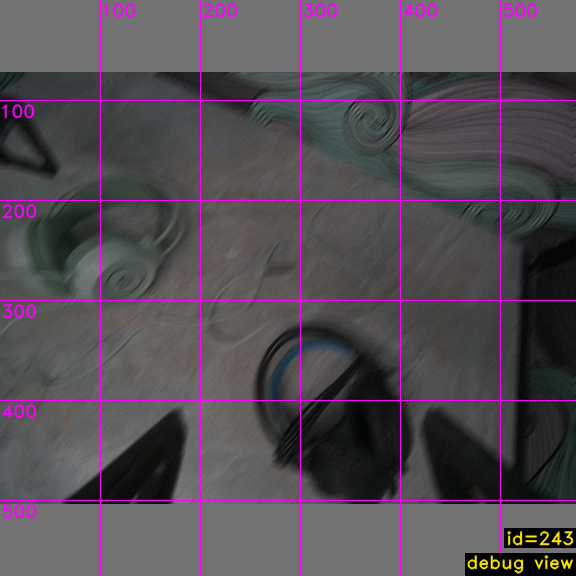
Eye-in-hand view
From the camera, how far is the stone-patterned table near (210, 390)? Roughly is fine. 370 mm
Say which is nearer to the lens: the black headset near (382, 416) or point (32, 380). The black headset near (382, 416)
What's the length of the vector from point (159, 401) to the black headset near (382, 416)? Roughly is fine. 304 mm
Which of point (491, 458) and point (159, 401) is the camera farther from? Point (159, 401)
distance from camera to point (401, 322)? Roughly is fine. 431 mm
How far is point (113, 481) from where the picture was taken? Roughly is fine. 66 mm
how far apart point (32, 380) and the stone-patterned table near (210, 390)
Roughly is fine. 235 mm
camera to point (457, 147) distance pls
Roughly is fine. 443 mm
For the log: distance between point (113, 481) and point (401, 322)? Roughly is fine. 444 mm
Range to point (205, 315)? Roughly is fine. 406 mm
